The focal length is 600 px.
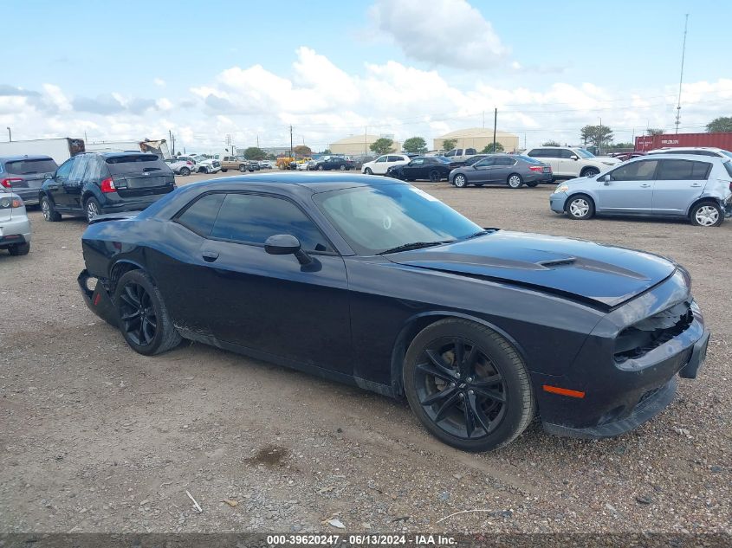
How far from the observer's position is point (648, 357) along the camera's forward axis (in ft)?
10.0

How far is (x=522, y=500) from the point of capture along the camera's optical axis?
2.93m

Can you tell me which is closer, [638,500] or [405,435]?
[638,500]

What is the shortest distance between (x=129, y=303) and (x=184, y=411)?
1.50 metres

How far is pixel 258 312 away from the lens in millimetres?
4148

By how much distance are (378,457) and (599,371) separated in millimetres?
1285

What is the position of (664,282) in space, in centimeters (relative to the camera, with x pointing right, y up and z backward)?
(171, -5, -345)

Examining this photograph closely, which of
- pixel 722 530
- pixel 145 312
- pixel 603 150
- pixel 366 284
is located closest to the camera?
pixel 722 530

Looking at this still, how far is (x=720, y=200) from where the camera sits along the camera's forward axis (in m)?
12.3

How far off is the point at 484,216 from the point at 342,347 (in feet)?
37.6

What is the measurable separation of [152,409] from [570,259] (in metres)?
2.89

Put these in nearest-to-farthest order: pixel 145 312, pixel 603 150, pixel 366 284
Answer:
pixel 366 284 < pixel 145 312 < pixel 603 150

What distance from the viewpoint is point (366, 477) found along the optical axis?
10.4 ft

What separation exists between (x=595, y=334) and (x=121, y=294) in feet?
12.8

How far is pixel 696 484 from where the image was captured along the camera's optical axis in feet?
9.90

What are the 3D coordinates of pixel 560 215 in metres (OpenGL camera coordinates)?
(4.76, 1.42, -14.73)

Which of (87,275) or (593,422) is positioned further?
(87,275)

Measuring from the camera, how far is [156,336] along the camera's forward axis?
491cm

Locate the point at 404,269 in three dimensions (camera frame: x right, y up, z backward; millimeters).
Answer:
(228, 25, -3518)

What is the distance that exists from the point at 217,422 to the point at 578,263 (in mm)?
2443

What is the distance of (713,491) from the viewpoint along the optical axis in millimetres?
2949

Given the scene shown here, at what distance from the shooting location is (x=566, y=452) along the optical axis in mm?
3363

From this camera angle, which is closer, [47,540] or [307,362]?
[47,540]
